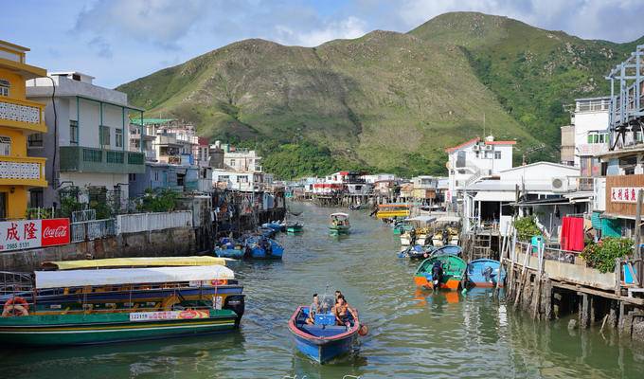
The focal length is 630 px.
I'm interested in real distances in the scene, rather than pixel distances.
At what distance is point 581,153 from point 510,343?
29757 millimetres

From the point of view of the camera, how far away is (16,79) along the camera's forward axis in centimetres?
3188

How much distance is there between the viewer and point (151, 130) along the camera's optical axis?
217 feet

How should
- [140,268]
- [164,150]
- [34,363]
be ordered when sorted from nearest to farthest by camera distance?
1. [34,363]
2. [140,268]
3. [164,150]

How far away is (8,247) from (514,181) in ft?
126

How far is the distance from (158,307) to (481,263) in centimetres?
1971

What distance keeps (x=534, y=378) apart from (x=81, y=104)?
102 feet

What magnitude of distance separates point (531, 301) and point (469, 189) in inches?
804

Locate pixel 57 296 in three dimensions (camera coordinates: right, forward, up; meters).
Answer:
(-10.72, 25.47, -4.32)

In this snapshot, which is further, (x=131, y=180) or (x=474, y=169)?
(x=474, y=169)

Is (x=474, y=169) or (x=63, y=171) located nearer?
(x=63, y=171)

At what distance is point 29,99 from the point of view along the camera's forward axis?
3816 centimetres

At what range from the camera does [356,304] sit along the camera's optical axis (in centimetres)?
3375

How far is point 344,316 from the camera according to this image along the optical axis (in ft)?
80.7

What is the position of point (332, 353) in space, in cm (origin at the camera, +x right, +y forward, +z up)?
(39, 2262, -591)

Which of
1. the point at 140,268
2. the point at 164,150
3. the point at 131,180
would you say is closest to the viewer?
the point at 140,268

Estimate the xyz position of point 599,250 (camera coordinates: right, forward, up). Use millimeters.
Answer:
(10940, 24750, -2404)

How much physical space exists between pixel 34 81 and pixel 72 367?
22.1 meters

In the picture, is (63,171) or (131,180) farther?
(131,180)

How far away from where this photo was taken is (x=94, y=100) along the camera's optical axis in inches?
1596

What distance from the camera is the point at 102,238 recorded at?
36406 mm

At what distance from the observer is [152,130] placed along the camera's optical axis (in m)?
66.1

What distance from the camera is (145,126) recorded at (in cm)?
6669
